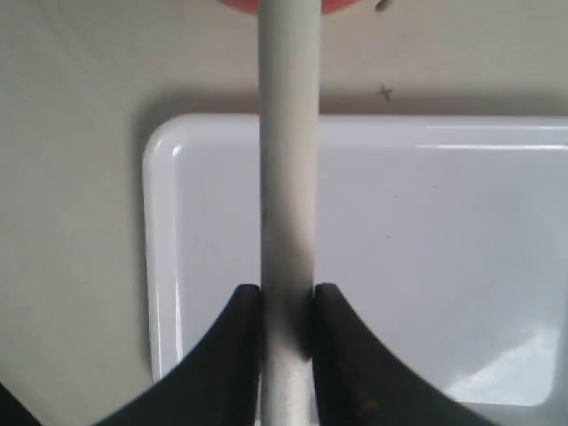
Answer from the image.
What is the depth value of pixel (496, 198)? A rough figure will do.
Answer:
246mm
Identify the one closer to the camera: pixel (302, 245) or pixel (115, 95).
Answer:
Pixel (302, 245)
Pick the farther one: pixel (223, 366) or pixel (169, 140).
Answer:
Pixel (169, 140)
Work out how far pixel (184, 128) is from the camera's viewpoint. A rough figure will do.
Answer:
244mm
